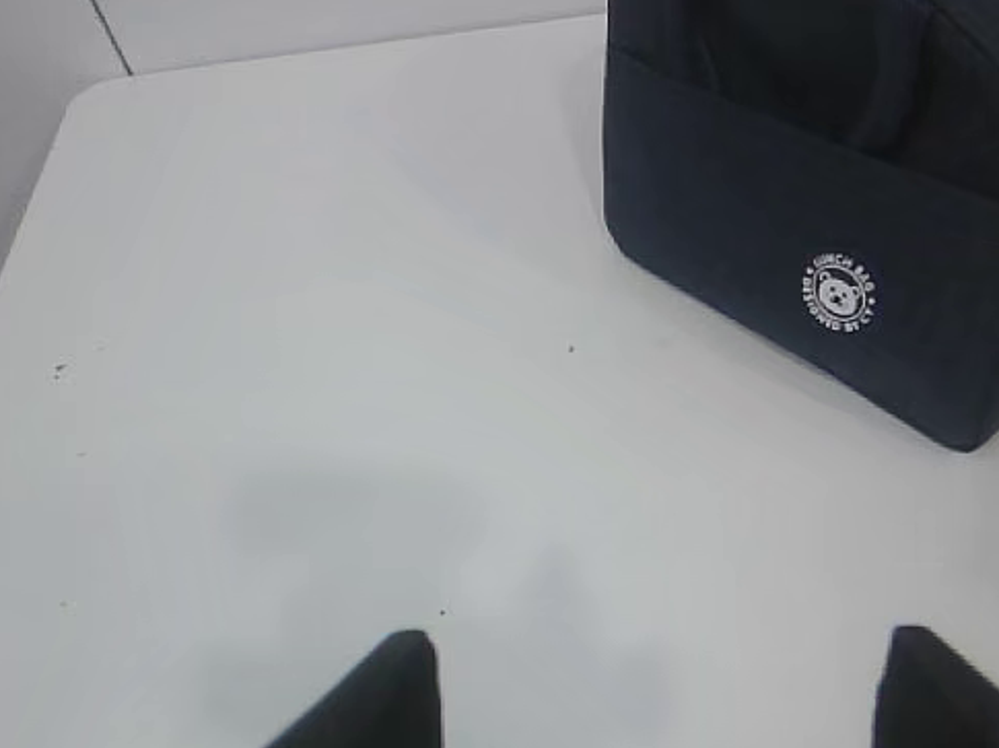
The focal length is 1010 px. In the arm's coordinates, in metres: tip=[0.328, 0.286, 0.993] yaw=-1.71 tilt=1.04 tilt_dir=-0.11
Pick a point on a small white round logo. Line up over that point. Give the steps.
Small white round logo: pixel (845, 293)
Going straight down, the gripper lands: below the image
Offset right in the image: about 0.071 m
Offset up in the image: about 0.250 m
Image right, in the arm's axes = (cos(yaw), sin(yaw)) = (cos(-1.71), sin(-1.71)) = (-0.139, -0.990)
Image up, in the arm's axes = (-sin(yaw), cos(yaw)) = (0.990, -0.139)
Move = offset right * image right + offset up * image up = 0.071 * (-0.139, -0.990) + 0.250 * (0.990, -0.139) = (0.238, -0.105) m
Goal = tip + move = (0.328, 0.286) + (0.238, -0.105) = (0.566, 0.181) m
Distance to move = sqrt(0.238^2 + (-0.105)^2) = 0.260 m
Lined up to begin with (within 0.02 m)? 0.260 >= 0.02, so no
